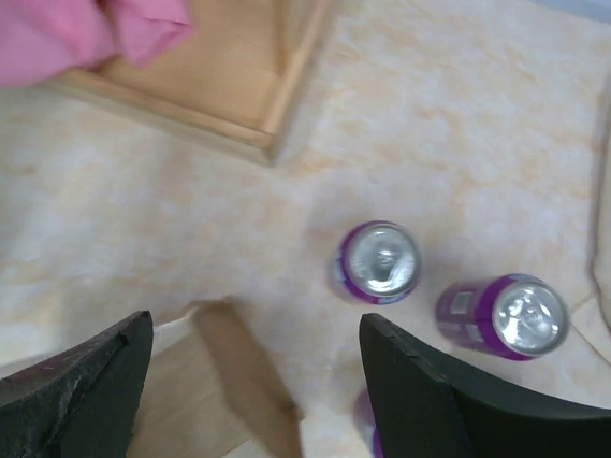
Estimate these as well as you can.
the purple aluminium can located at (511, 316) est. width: 0.058 m.
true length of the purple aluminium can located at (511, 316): 0.110 m.
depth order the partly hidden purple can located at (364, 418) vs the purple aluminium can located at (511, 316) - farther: The partly hidden purple can.
